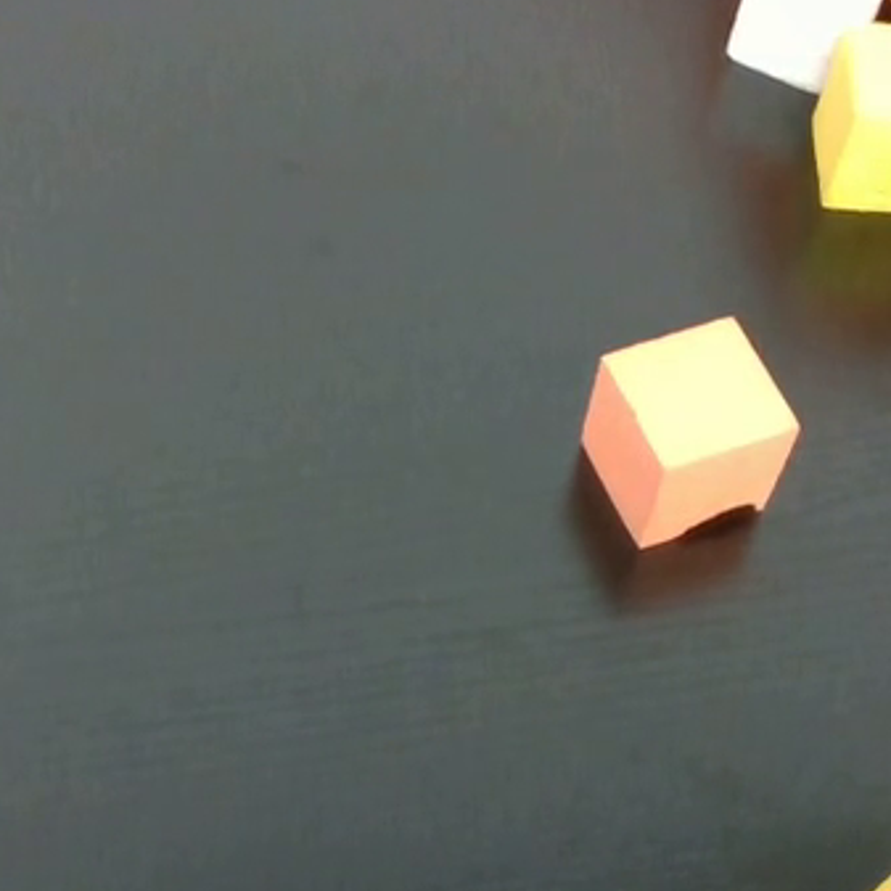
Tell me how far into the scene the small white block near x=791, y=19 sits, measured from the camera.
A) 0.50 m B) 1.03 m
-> A)
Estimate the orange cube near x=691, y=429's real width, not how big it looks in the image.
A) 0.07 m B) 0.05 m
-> B)
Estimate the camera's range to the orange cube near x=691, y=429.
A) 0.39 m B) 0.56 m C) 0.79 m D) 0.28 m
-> A)
